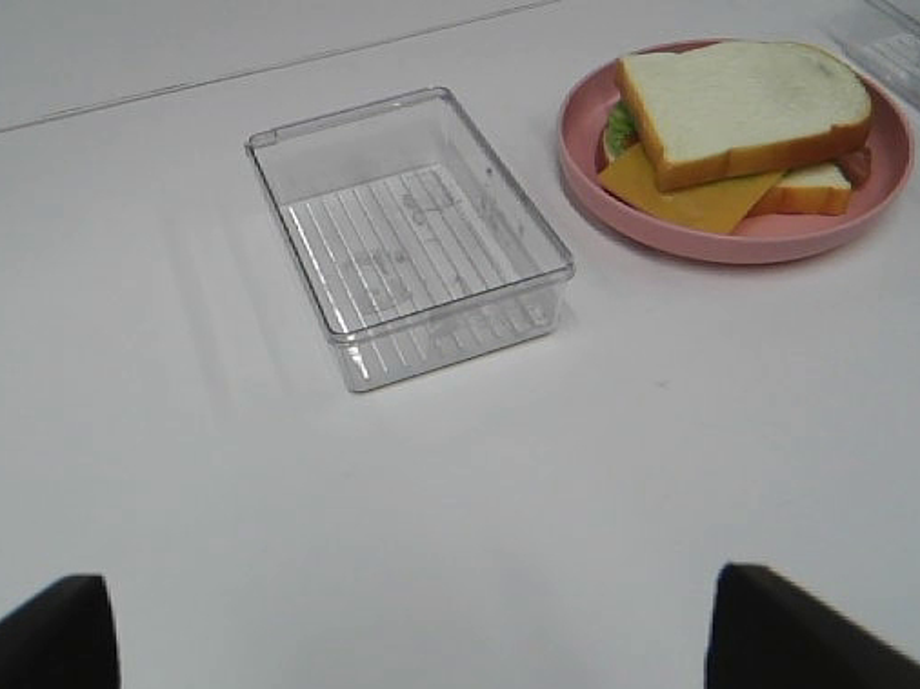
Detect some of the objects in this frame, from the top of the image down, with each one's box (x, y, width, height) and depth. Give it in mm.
- sandwich: [598, 40, 275, 193], 513 mm
- pink plate: [558, 62, 355, 202], 493 mm
- clear plastic container: [245, 87, 328, 304], 546 mm

